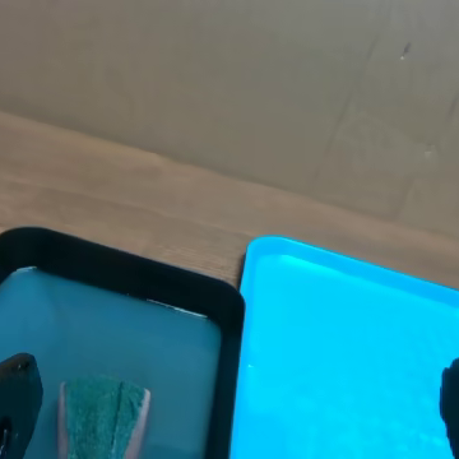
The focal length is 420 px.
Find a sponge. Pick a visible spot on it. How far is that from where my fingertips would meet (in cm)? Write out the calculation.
Where the fingertips would meet: pixel (239, 377), depth ≈ 9.5 cm
Sponge: pixel (103, 402), depth ≈ 22.9 cm
Ahead = object depth − fingertip depth = 22.9 − 9.5 = 13.4 cm
Right of the fingertips ≈ -7.6 cm
Down from the fingertips ≈ 6.2 cm
Straight-line distance = √(ahead² + right² + down²) = √(13.4² + (-7.6)² + 6.2²) = 16.6 cm
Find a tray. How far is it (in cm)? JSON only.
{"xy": [58, 298], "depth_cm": 30.8}
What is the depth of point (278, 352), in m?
0.34
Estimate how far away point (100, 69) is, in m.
0.55
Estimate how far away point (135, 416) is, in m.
0.23
